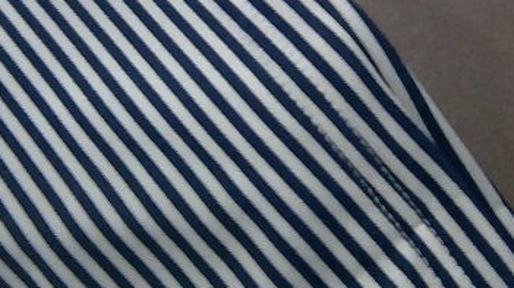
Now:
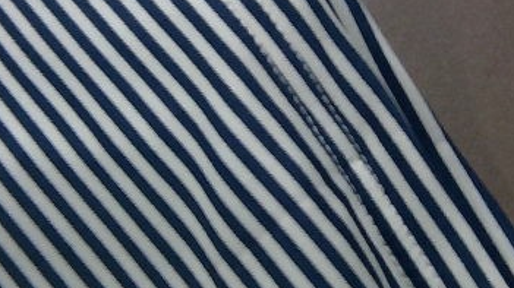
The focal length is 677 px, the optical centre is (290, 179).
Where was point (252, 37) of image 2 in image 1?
[308, 117]
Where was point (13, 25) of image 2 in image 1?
[74, 106]
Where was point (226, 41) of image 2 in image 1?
[283, 125]
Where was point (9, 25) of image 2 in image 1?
[70, 106]
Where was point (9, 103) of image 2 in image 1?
[70, 184]
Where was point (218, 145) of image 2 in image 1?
[277, 229]
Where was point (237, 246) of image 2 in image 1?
out of view
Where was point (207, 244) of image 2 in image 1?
out of view
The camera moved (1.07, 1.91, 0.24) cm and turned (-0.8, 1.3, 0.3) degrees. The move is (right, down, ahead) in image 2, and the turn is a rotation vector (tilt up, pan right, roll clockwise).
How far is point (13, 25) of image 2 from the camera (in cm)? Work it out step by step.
In image 1: (74, 106)
Lens distortion: small
Without the rotation = (74, 106) rotated by (0.8, -1.3, -0.3) degrees = (56, 97)
Disparity in y = 97 − 25 = 72 px
Pixels from centre = 97 − 179 = -82 px
Depth = (focal length × move down − pixels from centre × move ahead) ÷ disparity = (677 × 1.91 − (-82) × 0.24) ÷ 72 = (1293.07 − (-19.68)) ÷ 72 = 1312.75 ÷ 72 = 18.2 cm
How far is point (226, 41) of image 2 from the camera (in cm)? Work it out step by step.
In image 1: (283, 125)
Lens distortion: small
Without the rotation = (283, 125) rotated by (0.8, -1.3, -0.3) degrees = (267, 116)
Disparity in y = 116 − 41 = 75 px
Pixels from centre = 116 − 179 = -63 px
Depth = (focal length × move down − pixels from centre × move ahead) ÷ disparity = (677 × 1.91 − (-63) × 0.24) ÷ 75 = (1293.07 − (-15.12)) ÷ 75 = 1308.19 ÷ 75 = 17.4 cm
